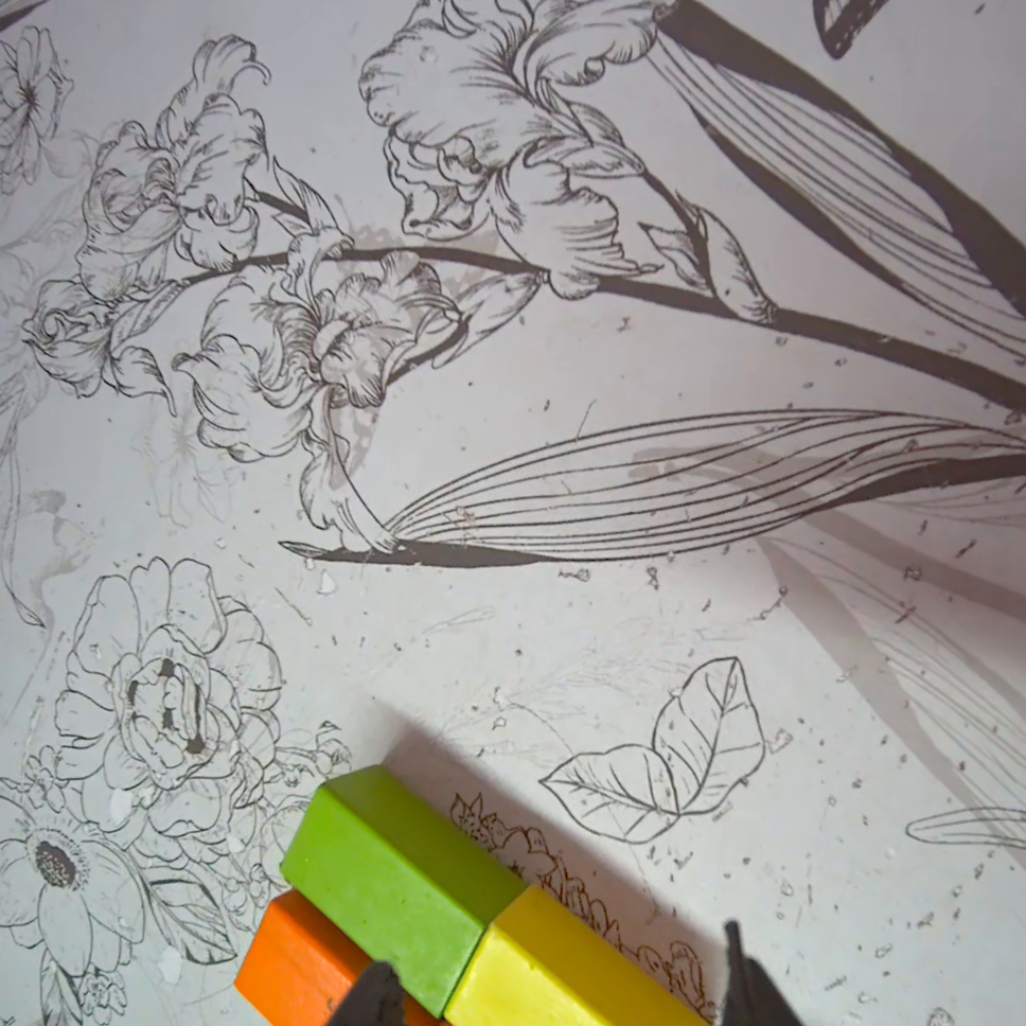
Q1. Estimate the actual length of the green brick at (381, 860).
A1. ~5.9 centimetres

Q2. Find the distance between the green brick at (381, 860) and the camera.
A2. ~19.5 centimetres

